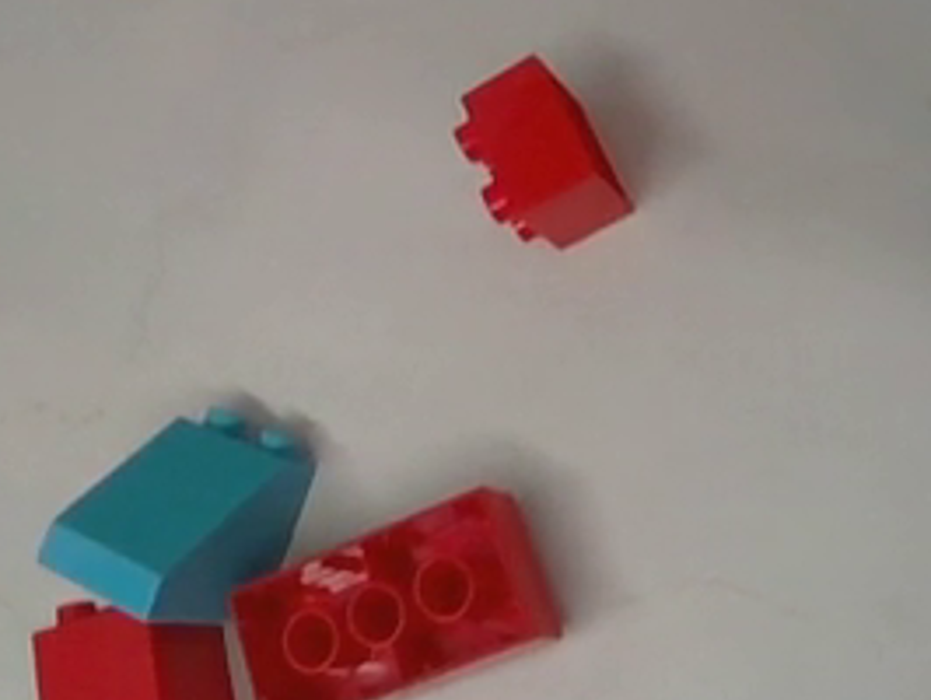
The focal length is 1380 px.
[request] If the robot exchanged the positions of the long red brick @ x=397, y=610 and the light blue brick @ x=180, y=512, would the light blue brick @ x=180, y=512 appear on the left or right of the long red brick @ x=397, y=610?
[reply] right
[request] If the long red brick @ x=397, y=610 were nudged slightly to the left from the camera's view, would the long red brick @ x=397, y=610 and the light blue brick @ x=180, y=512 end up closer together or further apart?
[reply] closer together
